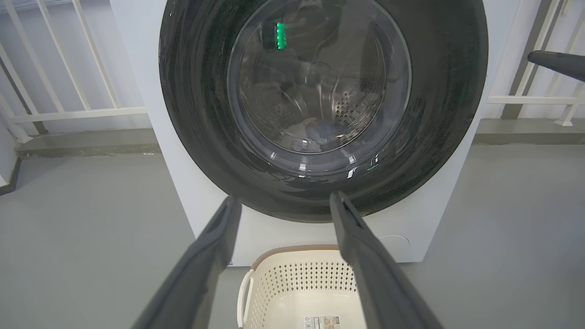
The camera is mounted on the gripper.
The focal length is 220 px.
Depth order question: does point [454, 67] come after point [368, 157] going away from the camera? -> No
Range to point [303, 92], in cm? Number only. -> 36.4
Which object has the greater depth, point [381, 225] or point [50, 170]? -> point [50, 170]
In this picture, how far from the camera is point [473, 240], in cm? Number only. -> 60.7
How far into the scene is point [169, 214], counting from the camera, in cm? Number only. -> 76.3
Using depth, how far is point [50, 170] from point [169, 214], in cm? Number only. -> 81.8
